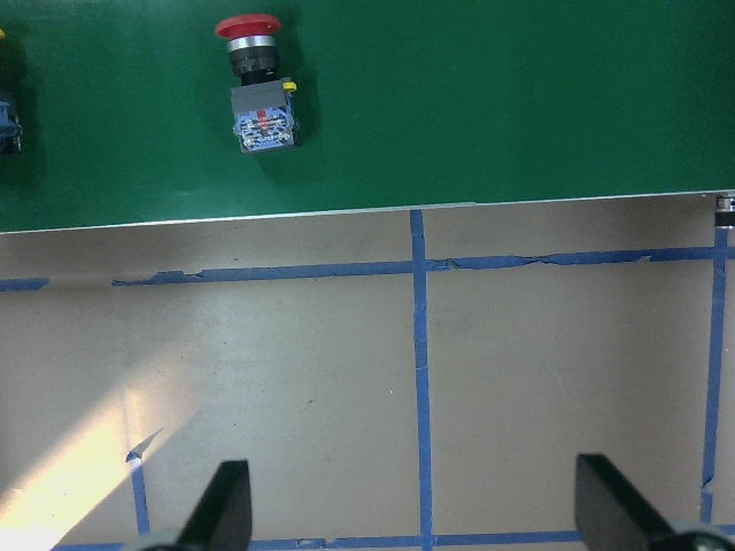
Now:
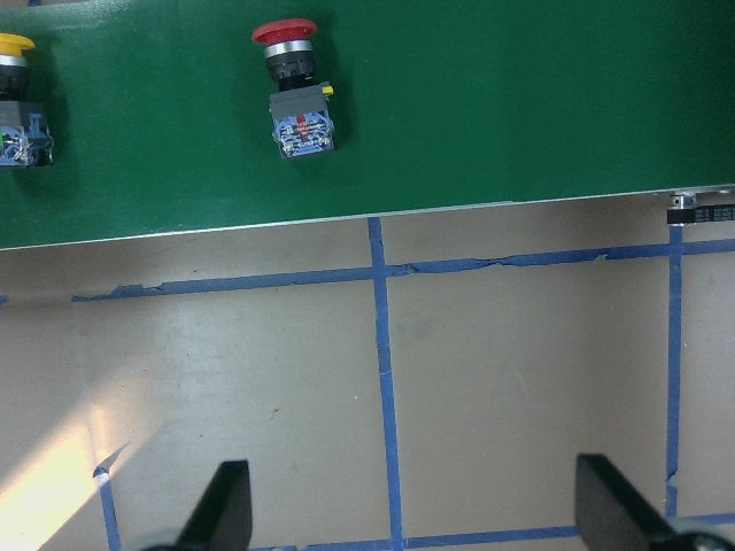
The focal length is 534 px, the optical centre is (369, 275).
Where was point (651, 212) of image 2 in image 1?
[698, 214]
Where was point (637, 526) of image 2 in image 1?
on the gripper
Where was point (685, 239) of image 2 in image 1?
[730, 242]
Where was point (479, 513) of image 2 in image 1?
[510, 513]
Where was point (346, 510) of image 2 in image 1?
[376, 504]
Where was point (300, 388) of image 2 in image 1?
[335, 380]
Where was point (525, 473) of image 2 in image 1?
[558, 474]
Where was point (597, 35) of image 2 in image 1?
[656, 31]
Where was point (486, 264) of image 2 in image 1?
[527, 262]
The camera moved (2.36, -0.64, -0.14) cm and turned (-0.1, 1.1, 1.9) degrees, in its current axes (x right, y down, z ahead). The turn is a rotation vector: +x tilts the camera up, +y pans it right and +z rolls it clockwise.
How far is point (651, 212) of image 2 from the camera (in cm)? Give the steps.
Match in image 1: (698, 214)
Lens distortion: small
Without the rotation = (698, 214) rotated by (0.1, -1.1, -1.9) degrees = (682, 203)
Disparity in x = 682 − 651 = 31 px
Pixels from centre = 682 − 369 = 313 px
Depth = (focal length × move right − pixels from centre × move ahead) ÷ disparity = (534 × 2.36 − 313 × (-0.14)) ÷ 31 = (1260.24 − (-43.82)) ÷ 31 = 1304.06 ÷ 31 = 42.1 cm
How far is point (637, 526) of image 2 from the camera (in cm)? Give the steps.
Match in image 1: it moves with the camera, so can't triangulate
Depth ≈ 11.0 cm
